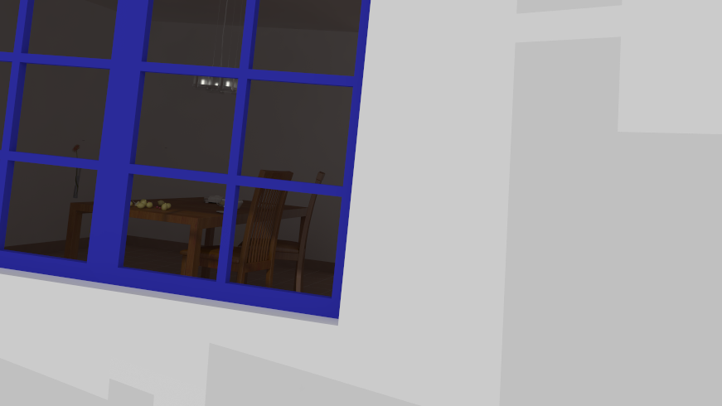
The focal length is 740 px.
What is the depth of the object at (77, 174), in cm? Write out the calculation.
Edges: (76, 144), (77, 197)
True span: about 36.4 cm
Span in pixels = sqrt((77 - 76)^2 + (197 - 144)^2) = 53 px
Distance = focal length * true span / span in pixels = 740 * 36.4 / 53 = 508.2 cm
